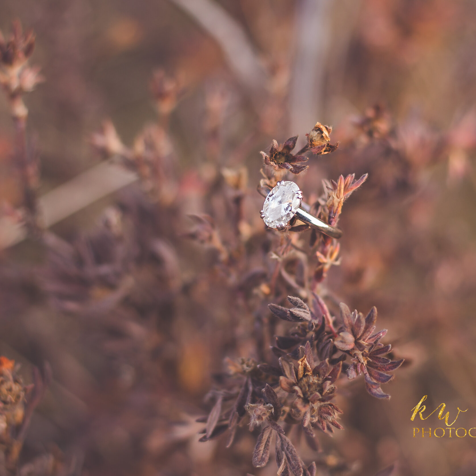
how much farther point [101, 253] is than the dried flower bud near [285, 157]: 2 in
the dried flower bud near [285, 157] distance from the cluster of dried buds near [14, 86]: 3 in
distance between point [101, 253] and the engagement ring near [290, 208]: 3 in
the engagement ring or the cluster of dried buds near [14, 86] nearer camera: The engagement ring
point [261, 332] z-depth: 6 in
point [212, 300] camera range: 8 in
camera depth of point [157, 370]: 8 in
